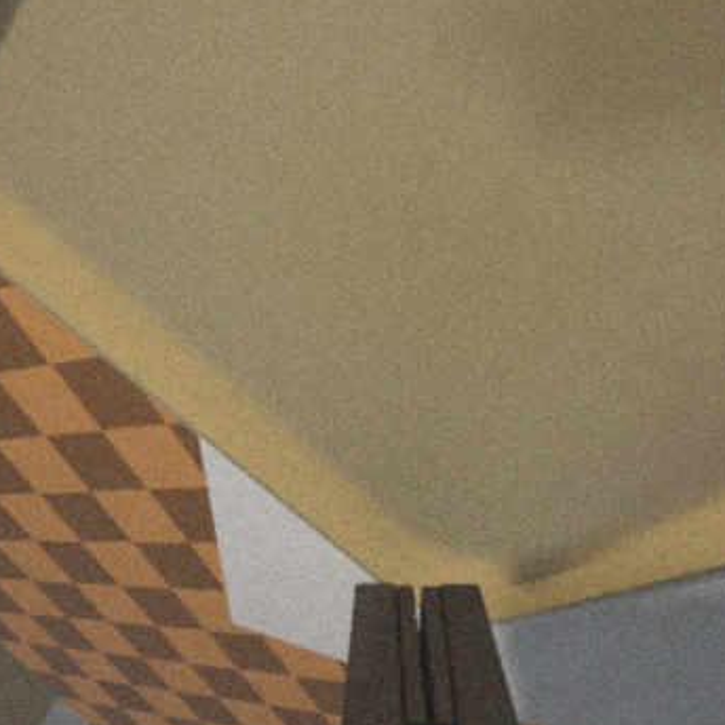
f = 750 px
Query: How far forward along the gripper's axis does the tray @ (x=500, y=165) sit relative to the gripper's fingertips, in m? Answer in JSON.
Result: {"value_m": 0.080}
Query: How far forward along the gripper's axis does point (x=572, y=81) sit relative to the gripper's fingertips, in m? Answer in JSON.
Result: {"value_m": 0.074}
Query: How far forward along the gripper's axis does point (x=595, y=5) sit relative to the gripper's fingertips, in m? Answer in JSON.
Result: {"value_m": 0.072}
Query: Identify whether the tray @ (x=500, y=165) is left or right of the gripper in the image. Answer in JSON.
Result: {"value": "right"}
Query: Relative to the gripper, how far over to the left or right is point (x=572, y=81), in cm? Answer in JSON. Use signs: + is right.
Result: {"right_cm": 3.1}
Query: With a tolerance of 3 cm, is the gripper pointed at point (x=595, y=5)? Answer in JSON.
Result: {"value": false}
